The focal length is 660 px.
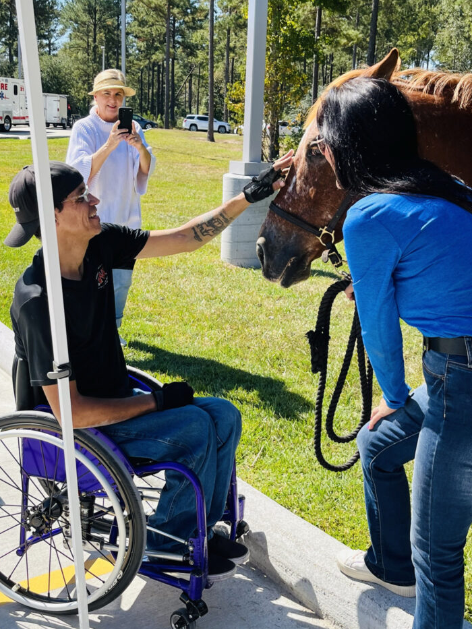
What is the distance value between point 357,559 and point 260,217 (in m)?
6.27

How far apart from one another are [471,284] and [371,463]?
33.9 inches

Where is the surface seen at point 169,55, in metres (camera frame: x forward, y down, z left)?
(50.67, -19.78, 5.07)

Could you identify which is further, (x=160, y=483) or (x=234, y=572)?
(x=160, y=483)

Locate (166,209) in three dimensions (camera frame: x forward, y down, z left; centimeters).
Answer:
(1349, -214, 140)

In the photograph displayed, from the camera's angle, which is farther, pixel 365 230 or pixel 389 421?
pixel 389 421

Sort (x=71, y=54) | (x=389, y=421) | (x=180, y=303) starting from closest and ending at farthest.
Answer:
(x=389, y=421) → (x=180, y=303) → (x=71, y=54)

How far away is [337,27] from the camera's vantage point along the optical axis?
33.7 meters

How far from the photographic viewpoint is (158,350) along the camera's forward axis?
5588 mm

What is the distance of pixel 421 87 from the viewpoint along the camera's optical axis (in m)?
2.61

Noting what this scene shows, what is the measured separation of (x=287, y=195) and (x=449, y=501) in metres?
1.46

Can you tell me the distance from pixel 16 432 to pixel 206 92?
7720 centimetres

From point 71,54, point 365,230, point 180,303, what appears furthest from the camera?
point 71,54

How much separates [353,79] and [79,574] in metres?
1.97

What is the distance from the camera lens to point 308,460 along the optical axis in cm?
384

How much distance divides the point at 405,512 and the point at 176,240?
1671 millimetres

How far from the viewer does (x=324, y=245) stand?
9.41 ft

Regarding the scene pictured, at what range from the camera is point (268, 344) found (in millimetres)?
5812

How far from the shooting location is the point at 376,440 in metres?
2.36

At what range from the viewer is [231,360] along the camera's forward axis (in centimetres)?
541

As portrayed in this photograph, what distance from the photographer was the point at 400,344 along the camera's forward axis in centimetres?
202

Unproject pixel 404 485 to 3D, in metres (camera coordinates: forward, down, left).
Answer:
(2.47, 0.64, -0.63)
